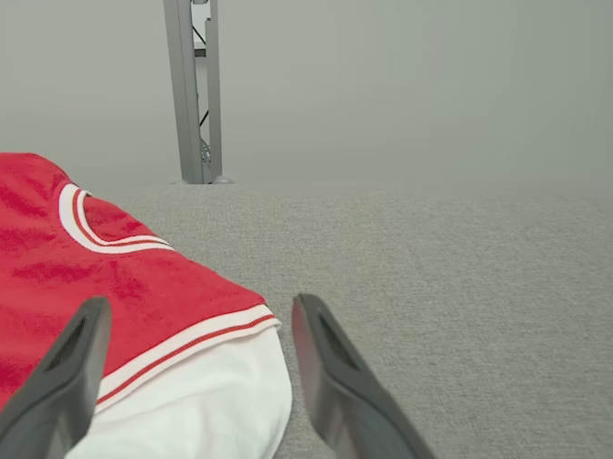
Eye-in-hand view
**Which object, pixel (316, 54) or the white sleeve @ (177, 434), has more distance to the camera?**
pixel (316, 54)

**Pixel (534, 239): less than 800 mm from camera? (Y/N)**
Y

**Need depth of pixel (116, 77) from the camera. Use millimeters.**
600 mm

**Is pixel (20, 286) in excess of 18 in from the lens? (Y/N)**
N

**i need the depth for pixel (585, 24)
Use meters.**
0.661 m

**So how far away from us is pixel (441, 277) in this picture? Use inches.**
12.2 in

